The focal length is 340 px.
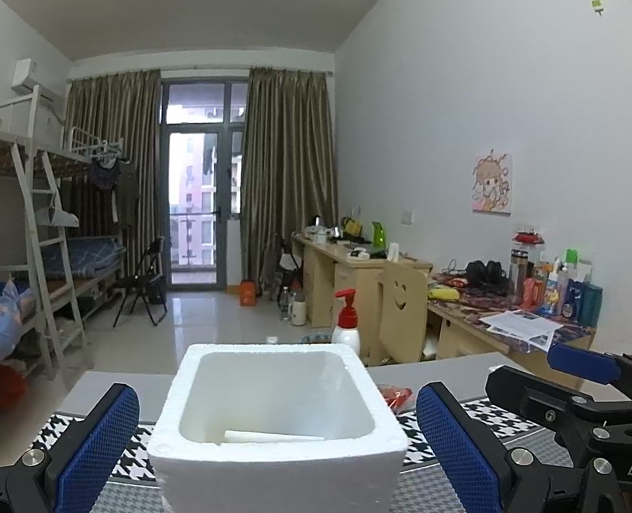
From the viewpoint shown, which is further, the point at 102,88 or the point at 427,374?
the point at 102,88

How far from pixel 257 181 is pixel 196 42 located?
1.974m

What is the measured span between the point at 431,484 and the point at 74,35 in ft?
14.577

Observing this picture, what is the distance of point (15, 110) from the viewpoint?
6.639 feet

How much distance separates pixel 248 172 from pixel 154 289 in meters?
1.672

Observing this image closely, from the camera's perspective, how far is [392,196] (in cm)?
267.2

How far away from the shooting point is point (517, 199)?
138.6 cm

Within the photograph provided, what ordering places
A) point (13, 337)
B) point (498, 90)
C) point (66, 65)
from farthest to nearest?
point (66, 65)
point (498, 90)
point (13, 337)

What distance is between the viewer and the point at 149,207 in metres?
3.466

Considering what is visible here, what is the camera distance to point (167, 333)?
2536 millimetres

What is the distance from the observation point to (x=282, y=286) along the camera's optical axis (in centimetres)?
330.3

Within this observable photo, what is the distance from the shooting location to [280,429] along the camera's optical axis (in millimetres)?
341

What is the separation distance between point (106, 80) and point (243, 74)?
1.713m

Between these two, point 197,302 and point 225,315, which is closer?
point 225,315

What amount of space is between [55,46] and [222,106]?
7.627 ft

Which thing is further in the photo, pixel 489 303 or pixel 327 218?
pixel 327 218

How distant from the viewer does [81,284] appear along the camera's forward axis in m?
2.266

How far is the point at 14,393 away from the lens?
1093 millimetres

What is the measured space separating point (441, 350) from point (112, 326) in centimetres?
267.8

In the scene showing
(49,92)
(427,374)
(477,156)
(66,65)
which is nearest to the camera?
(427,374)

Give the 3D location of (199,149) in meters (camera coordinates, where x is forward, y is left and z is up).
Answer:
(3.757, 1.371, 1.321)

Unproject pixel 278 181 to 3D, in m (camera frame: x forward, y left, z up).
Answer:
(3.852, 0.429, 0.877)

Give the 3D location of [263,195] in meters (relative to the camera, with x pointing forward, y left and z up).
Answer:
(3.797, 0.587, 0.707)
